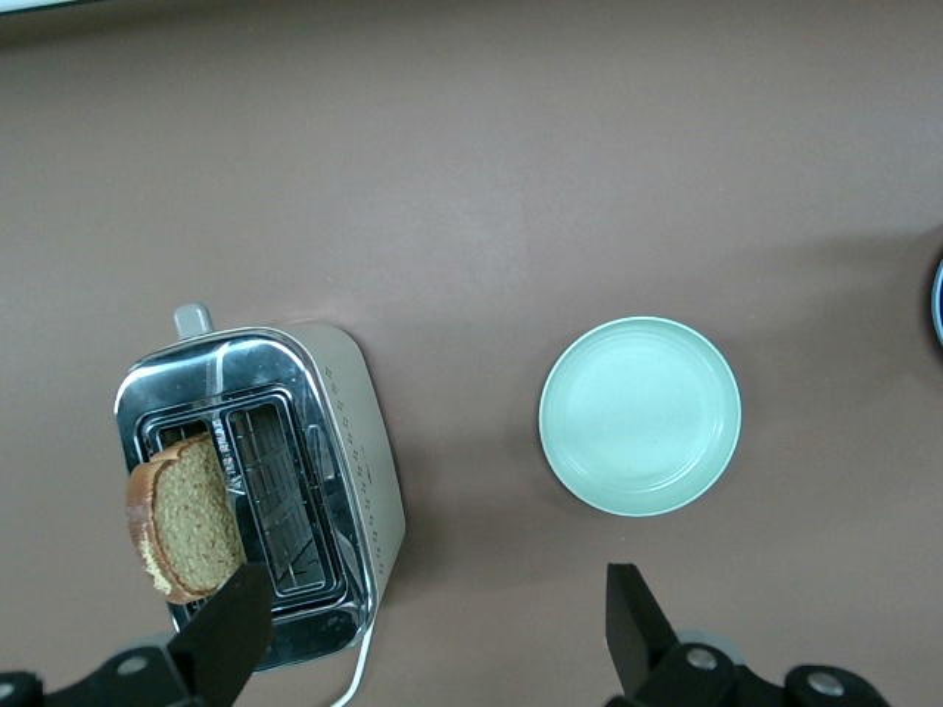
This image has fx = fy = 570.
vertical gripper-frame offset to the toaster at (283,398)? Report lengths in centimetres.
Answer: 1.5 centimetres up in the tool frame.
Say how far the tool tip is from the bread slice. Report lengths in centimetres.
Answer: Around 28.8 centimetres, I'd say.
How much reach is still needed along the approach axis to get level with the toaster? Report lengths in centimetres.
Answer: Still 23.5 centimetres.
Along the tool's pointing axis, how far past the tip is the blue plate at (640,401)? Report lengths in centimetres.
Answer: 41.0 centimetres or so.
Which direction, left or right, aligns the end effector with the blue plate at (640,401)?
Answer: Right, no doubt.
